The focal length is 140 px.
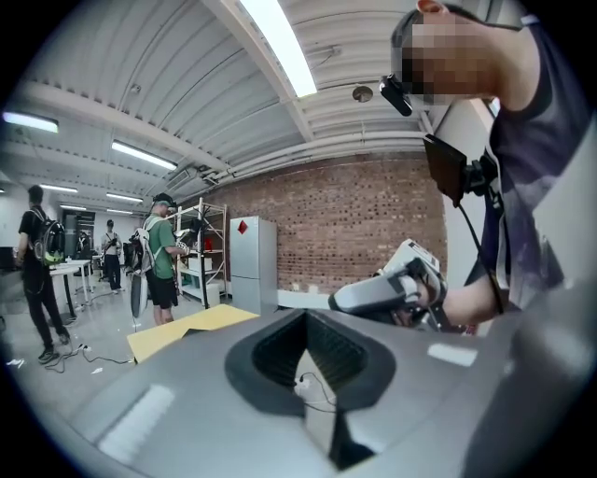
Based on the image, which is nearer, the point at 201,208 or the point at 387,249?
the point at 387,249

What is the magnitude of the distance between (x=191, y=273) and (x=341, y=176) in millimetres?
3129

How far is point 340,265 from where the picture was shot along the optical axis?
198.8cm

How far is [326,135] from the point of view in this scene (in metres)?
1.989

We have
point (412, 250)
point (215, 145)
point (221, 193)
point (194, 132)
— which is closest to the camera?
point (412, 250)

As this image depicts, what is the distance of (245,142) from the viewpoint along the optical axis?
6.722 ft

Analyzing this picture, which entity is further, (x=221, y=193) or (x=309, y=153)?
(x=221, y=193)

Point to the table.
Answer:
(187, 329)

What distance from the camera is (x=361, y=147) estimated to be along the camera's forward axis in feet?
5.647

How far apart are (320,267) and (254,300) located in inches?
41.66

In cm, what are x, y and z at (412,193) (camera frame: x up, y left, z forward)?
(65.8, -158.0, 166.0)

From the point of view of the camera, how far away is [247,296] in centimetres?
180.5

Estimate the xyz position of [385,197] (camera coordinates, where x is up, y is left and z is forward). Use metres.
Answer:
(0.602, -1.190, 1.794)

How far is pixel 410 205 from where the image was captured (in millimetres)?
1668

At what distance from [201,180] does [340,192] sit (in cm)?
293.0

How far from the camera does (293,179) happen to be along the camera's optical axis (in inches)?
90.36

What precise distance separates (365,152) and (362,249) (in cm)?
148.2

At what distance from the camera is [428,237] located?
61.73 inches
